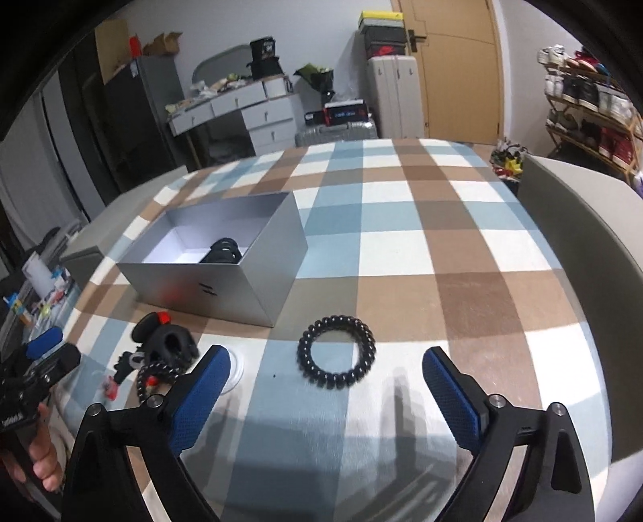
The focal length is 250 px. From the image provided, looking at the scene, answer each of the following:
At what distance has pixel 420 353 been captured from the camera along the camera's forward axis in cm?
14.7

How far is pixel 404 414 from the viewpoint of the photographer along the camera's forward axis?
12.2cm

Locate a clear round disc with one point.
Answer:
(235,368)

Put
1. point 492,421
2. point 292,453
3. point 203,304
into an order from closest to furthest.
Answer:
point 492,421
point 292,453
point 203,304

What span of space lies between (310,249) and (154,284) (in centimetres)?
15.7

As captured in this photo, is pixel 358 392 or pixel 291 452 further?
pixel 358 392

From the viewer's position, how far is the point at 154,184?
536 mm

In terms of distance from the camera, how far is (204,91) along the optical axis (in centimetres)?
122.6

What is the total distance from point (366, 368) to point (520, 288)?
5.76 inches

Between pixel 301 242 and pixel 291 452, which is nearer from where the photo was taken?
pixel 291 452

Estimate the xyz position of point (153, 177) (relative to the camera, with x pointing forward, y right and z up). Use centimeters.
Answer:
(163.0, -151.4, 87.8)

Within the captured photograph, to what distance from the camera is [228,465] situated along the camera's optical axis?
0.111m

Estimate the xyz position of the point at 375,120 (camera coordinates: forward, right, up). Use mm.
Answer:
(1367, 314, 1036)

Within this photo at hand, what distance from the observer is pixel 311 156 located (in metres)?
0.473

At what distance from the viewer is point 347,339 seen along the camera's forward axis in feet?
0.543

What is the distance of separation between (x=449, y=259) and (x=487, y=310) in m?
0.060

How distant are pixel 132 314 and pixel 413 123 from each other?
1.651 meters

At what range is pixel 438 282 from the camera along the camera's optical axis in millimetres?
186
